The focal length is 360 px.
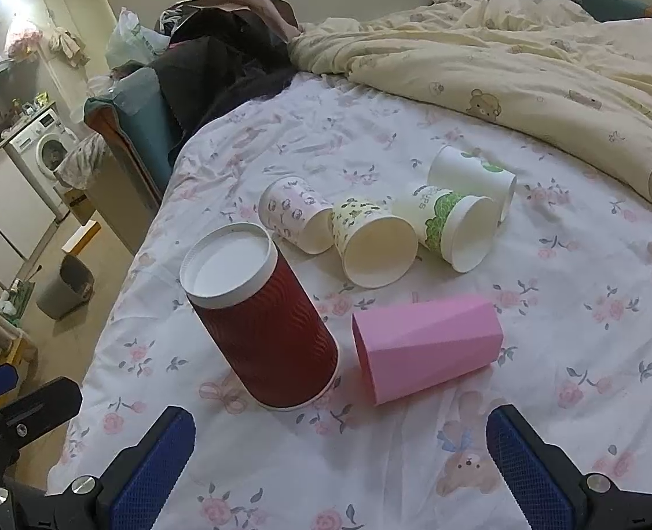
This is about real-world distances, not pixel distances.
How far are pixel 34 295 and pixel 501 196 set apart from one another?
7.397ft

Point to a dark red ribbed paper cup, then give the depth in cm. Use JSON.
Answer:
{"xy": [262, 322], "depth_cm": 19.6}

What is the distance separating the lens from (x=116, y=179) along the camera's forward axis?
2.554 feet

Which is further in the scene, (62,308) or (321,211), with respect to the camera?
(62,308)

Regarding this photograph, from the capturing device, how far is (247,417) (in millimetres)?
257

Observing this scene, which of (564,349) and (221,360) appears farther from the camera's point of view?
(221,360)

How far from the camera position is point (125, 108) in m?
0.496

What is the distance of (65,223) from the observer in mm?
2121

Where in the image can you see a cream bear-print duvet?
[615, 73]

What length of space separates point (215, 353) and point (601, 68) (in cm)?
80.8

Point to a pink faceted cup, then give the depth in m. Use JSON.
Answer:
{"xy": [427, 346], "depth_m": 0.207}

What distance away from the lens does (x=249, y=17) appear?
975 millimetres

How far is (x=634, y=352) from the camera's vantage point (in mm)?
195

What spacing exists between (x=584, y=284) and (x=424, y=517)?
0.235m

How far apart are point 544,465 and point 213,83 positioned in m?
1.018

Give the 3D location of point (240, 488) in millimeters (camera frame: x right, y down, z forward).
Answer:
(-63, 156, 213)

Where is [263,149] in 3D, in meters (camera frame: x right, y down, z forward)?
(-0.103, -0.192, 0.562)

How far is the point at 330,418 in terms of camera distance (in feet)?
0.800

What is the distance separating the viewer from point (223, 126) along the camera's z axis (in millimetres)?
669

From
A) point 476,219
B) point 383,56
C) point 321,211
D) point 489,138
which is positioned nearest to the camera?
point 476,219
